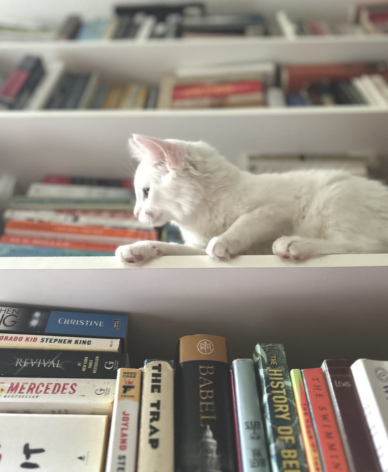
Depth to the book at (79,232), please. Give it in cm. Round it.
approximately 66cm
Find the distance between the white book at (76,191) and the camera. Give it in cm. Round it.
approximately 75cm
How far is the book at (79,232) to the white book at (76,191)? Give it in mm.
approximately 107mm
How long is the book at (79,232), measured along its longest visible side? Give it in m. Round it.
approximately 0.19m
